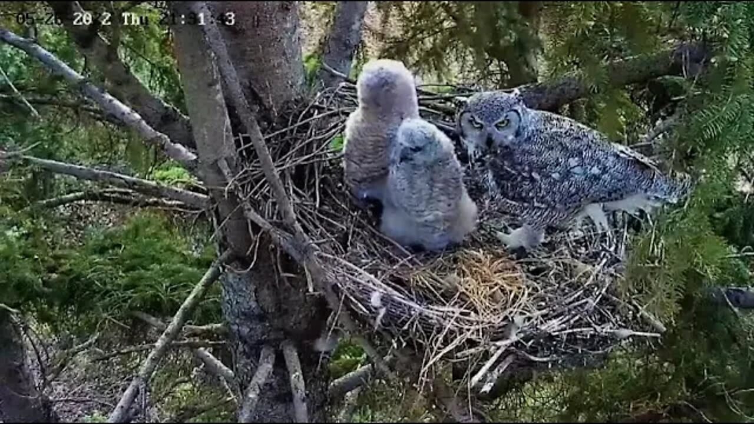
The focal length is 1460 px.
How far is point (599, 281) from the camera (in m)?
2.97
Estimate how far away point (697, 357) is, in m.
3.12
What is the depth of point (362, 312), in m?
2.76
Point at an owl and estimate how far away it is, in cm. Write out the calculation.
Position in the image: (556, 166)
Edge pixels: (458, 133), (678, 201)
Size in pixels = √((678 - 458)² + (201 - 133)²) = 230 px
Real size ≈ 49.2 cm
Distance = focal length · real size / size in pixels = 1460 · 49.2 / 230 = 312.3 cm
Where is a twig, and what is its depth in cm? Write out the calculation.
Position in the image: (168, 338)
Edge pixels: (111, 421), (227, 250)
Size in pixels = √((227 - 111)² + (421 - 250)²) = 207 px
Real size ≈ 39.2 cm
Distance = focal length · real size / size in pixels = 1460 · 39.2 / 207 = 276.5 cm
